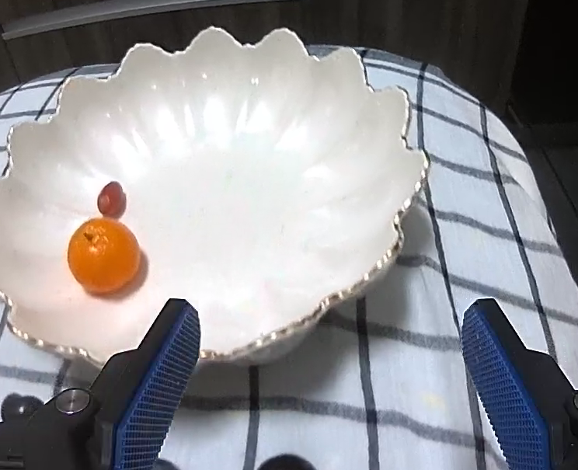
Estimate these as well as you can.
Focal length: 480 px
The range from the camera to the surface at [468, 283] is 26.7 cm.
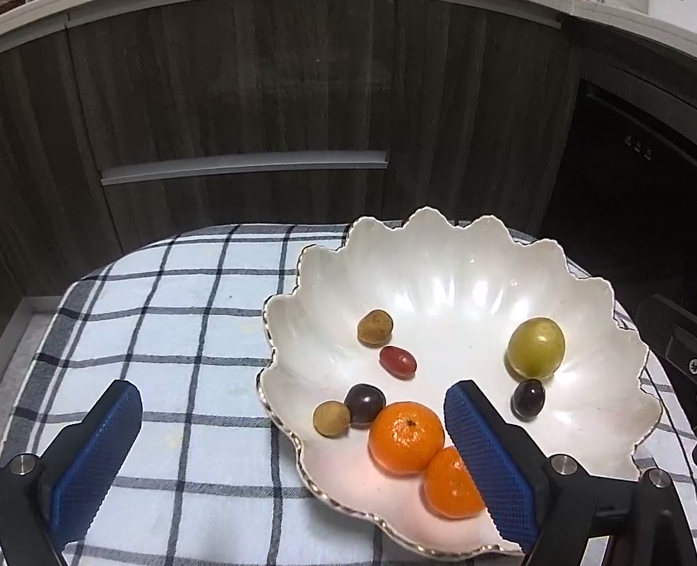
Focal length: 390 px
The range from the camera to the surface at [422, 218] is 34.3 cm.
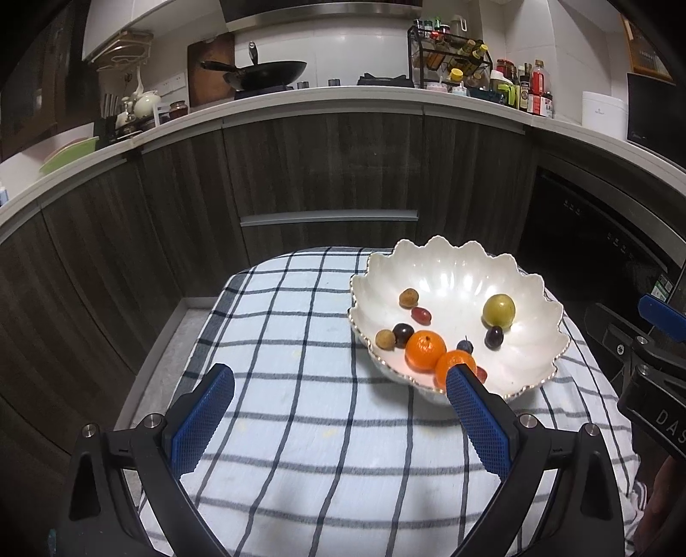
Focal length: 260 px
The range from the camera to the surface at [455, 308] is 35.8 cm.
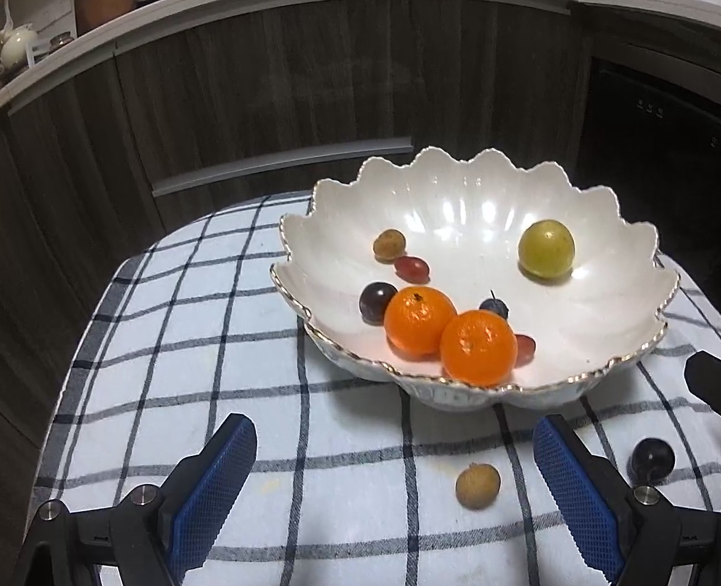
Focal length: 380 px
The range from the camera to the surface at [152, 561] is 4.9 cm.
